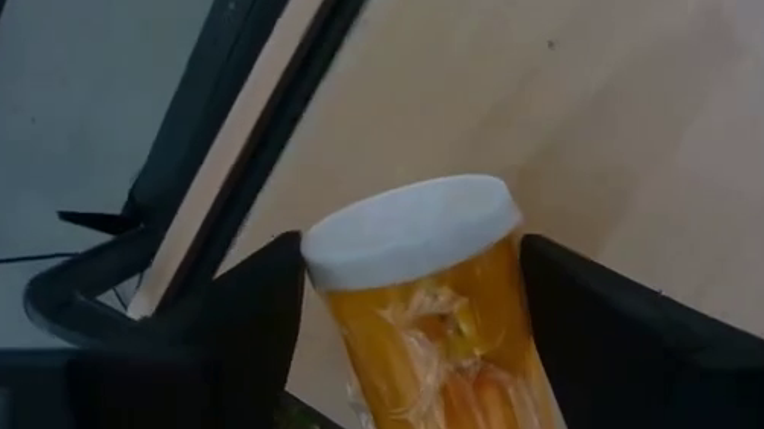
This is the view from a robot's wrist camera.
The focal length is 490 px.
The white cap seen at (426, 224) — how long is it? 4.2 centimetres.
